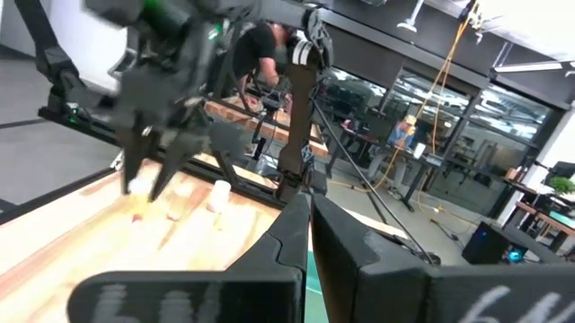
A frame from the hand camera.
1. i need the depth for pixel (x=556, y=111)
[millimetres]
4114 mm or so.
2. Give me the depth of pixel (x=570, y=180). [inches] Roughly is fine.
Looks like 113 in.
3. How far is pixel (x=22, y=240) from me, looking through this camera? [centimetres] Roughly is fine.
Roughly 36 cm.
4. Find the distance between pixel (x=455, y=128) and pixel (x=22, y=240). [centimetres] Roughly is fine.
Straight line: 487 cm.
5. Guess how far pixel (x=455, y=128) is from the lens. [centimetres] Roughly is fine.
Its depth is about 429 cm.
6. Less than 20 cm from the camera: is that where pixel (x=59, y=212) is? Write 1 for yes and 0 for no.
0
